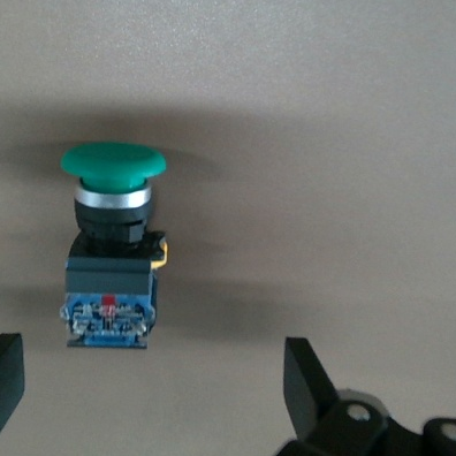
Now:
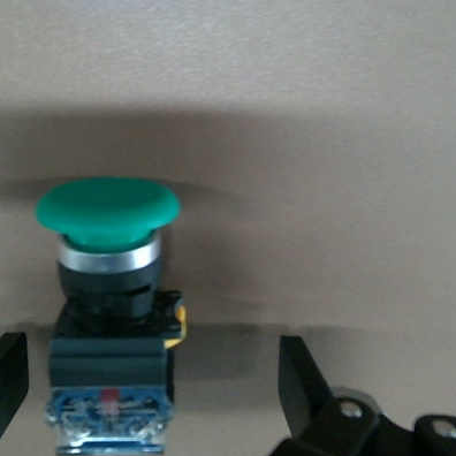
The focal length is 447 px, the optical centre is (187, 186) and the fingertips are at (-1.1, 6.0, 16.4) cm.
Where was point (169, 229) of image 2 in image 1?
[158, 189]
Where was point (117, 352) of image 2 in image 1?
[116, 269]
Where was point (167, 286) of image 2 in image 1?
[154, 228]
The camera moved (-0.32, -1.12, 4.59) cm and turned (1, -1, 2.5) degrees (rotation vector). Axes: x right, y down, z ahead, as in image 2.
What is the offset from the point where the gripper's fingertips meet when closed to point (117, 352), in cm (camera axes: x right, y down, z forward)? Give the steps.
In image 1: (116, 269)
Lens distortion: small
Without the rotation = (116, 269) rotated by (-1, 1, -2.5) degrees = (128, 280)
Parallax in y = 280 - 352 = -72 px
Pixels from centre = 280 - 186 = 94 px
Depth = (focal length * move down - pixels from centre * move ahead) / parallax = (447 * (-1.12) - 94 * 4.59) / (-72) = (-500.64 - 431.46) / (-72) = -932.1 / (-72) = 12.9 cm
Right of the camera = (x - centre x) * depth / focal length = (117 - 187) * 12.9 / 447 = -2.0 cm
Down from the camera = (y - centre y) * depth / focal length = (352 - 186) * 12.9 / 447 = 4.8 cm
From the fingertips = (right, down, depth) - fingertips = (-2.0, 4.8, 12.9) - (-1.1, 6.0, 16.4) = (-0.9, -1.2, -3.5) cm
Between the fingers? maybe
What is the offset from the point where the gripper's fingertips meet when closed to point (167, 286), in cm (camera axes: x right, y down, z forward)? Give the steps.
In image 1: (154, 228)
Lens distortion: small
Without the rotation = (154, 228) rotated by (-1, 1, -2.5) degrees = (164, 237)
Parallax in y = 237 - 286 = -49 px
Pixels from centre = 237 - 186 = 51 px
Depth = (focal length * move down - pixels from centre * move ahead) / parallax = (447 * (-1.12) - 51 * 4.59) / (-49) = (-500.64 - 234.09) / (-49) = -734.73 / (-49) = 15.0 cm
Right of the camera = (x - centre x) * depth / focal length = (167 - 187) * 15.0 / 447 = -0.7 cm
Down from the camera = (y - centre y) * depth / focal length = (286 - 186) * 15.0 / 447 = 3.4 cm
From the fingertips = (right, down, depth) - fingertips = (-0.7, 3.4, 15.0) - (-1.1, 6.0, 16.4) = (0.4, -2.6, -1.4) cm
Between the fingers? no
